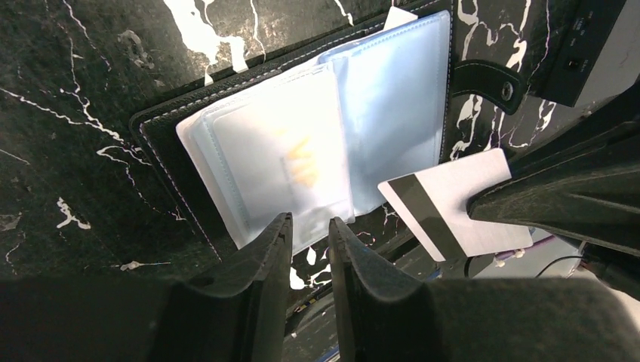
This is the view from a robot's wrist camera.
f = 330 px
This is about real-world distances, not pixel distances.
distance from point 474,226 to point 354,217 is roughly 65 mm
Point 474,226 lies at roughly 163 mm from the camera.
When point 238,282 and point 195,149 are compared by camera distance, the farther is point 195,149.
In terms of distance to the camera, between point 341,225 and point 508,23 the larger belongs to point 508,23.
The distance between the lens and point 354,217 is 196 mm.
